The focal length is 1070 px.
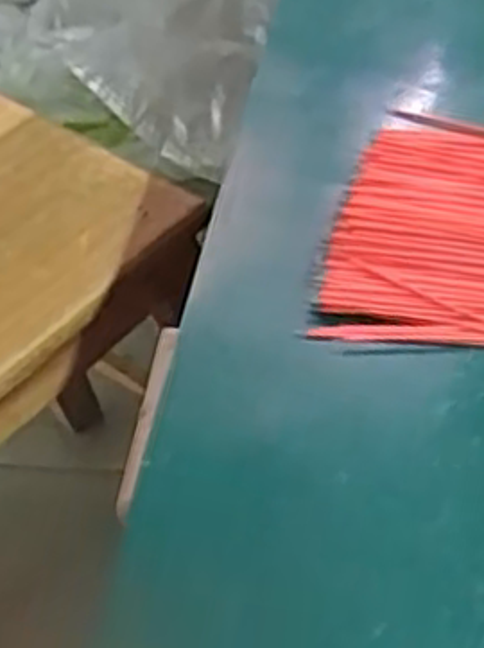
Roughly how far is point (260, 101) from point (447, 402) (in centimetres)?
15.5

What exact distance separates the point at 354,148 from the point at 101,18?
118.1 cm

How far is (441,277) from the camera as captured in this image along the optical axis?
0.336 m

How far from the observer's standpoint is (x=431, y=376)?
0.318 meters

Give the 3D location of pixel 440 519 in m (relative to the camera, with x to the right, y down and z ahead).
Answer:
(0.054, 0.053, 0.284)

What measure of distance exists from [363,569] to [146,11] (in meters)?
1.343

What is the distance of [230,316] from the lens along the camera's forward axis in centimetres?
34.1

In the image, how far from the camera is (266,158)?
397 mm

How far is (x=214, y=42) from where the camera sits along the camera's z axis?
138.4 cm

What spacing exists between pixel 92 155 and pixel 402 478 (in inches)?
19.32

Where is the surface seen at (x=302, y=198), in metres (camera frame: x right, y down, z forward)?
(0.022, -0.043, 0.380)

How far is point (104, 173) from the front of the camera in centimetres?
72.8

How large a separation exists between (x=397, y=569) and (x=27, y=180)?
1.685 feet

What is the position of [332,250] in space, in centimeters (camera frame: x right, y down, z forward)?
(2.9, -2.3, 34.5)

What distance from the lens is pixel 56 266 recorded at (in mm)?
678

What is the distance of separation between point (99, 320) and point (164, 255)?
0.062 meters

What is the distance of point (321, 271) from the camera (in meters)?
0.342

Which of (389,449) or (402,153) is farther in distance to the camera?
(402,153)

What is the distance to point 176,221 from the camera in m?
0.688
